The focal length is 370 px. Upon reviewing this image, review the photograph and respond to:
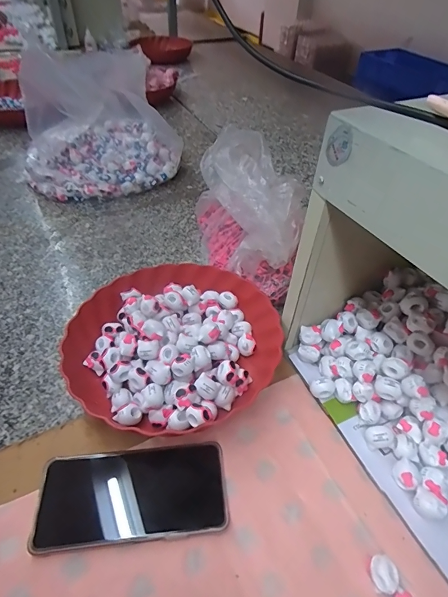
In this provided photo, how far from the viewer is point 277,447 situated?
0.376m

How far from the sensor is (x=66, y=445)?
364mm

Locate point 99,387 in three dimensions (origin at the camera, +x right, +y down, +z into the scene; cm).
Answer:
(-14.1, 10.1, 42.1)

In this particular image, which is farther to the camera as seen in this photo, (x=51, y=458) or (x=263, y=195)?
(x=263, y=195)

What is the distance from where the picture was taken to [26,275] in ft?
1.758

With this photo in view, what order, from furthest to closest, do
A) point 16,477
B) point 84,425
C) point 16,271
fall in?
point 16,271 > point 84,425 > point 16,477

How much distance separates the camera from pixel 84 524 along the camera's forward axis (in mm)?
311

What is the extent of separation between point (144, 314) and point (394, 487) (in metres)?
0.310

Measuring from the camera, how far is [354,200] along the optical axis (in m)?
0.270

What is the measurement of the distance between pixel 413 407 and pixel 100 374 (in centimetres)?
32.8

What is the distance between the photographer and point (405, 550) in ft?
1.031

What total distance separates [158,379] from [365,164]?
267mm

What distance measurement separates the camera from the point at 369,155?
0.248 metres

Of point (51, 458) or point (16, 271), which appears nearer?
point (51, 458)

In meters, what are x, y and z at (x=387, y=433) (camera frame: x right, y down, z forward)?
(0.158, 0.131, 0.357)

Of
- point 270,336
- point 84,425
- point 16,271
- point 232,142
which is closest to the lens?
point 84,425

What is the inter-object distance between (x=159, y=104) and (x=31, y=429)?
94.3cm

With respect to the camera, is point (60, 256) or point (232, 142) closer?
point (232, 142)

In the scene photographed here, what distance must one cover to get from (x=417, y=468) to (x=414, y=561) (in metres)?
0.073

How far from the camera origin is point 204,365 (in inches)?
15.77

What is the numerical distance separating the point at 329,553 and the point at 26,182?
29.20 inches

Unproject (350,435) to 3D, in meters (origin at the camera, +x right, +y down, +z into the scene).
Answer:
(0.128, 0.138, 0.373)

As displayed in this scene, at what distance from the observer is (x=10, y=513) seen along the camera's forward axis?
31.8 centimetres
